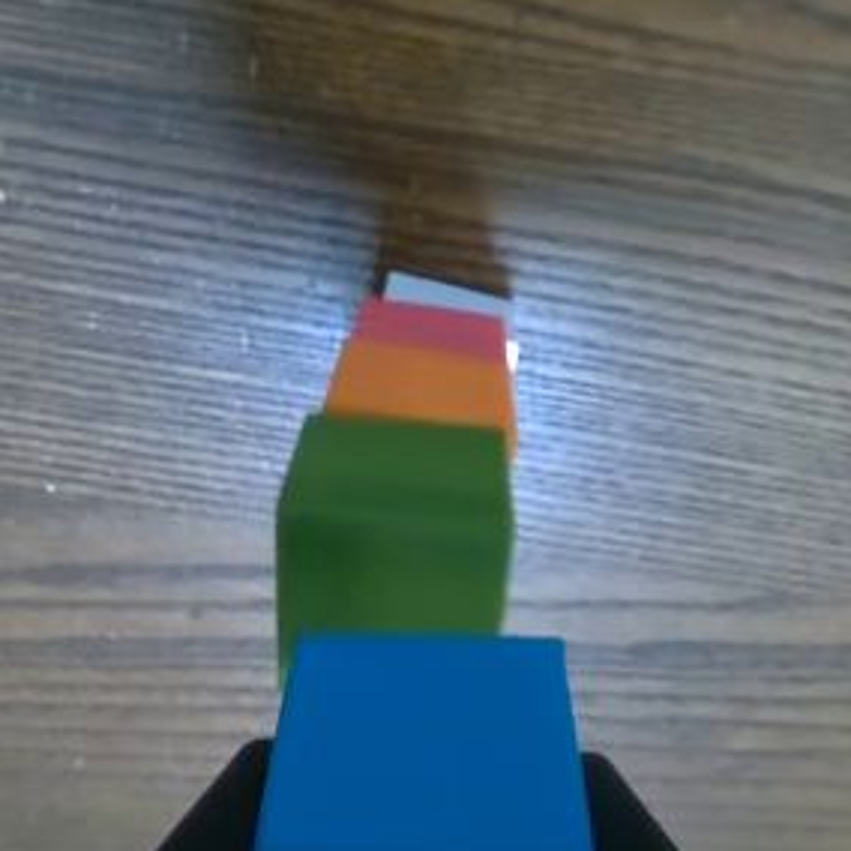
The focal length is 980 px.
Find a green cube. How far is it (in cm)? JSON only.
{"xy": [394, 507], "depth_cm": 10.9}
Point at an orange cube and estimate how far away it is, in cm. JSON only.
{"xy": [400, 382], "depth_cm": 13.7}
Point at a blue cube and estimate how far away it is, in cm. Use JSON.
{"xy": [426, 849], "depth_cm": 7.2}
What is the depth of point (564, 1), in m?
0.173
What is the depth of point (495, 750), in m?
0.081
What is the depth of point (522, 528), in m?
0.223
